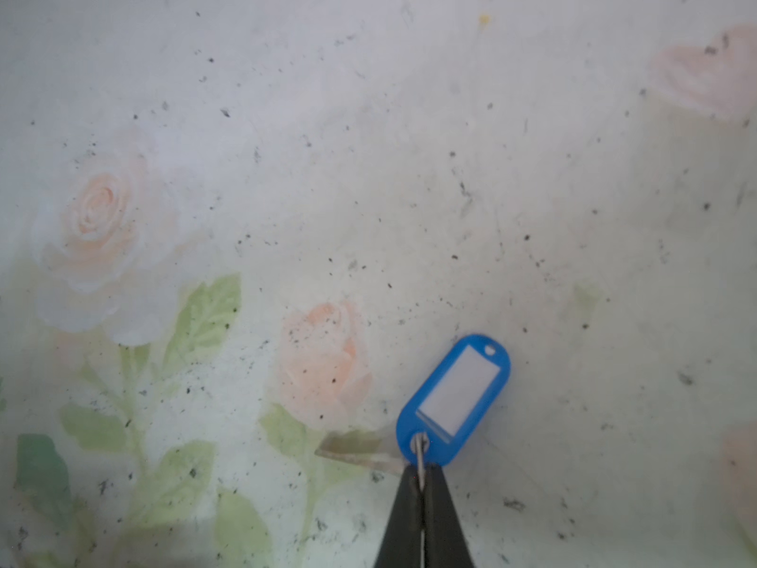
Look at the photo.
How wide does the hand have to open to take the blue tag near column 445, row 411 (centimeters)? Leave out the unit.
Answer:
2.2
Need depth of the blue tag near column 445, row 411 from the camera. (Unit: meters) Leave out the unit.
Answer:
0.109
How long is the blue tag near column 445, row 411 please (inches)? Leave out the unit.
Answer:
1.9
